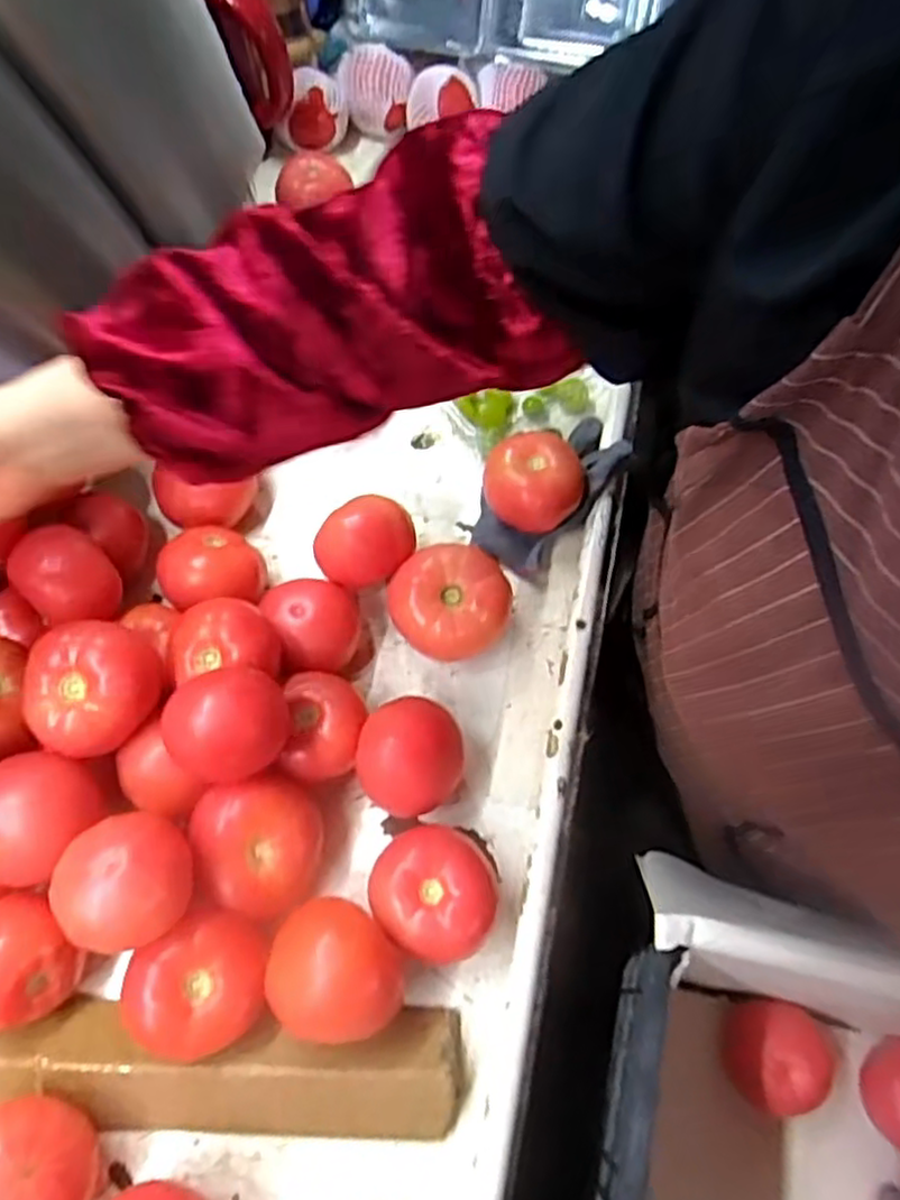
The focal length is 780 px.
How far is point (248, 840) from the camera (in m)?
0.487
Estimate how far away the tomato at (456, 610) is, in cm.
60.8
